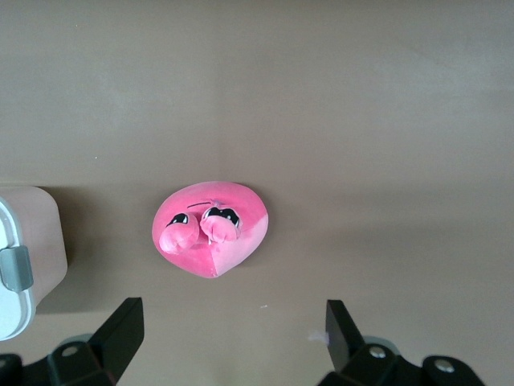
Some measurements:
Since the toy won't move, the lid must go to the right in the image to meet it.
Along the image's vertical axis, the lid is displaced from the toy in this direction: down.
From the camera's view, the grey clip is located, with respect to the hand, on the left.
